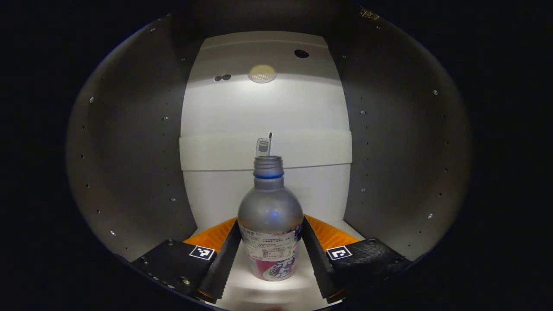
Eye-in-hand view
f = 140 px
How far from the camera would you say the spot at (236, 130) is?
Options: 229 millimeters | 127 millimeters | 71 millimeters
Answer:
229 millimeters
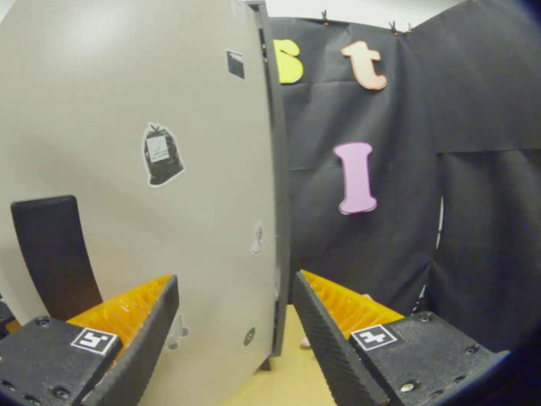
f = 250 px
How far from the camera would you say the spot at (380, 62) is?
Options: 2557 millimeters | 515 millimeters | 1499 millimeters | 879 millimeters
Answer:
879 millimeters
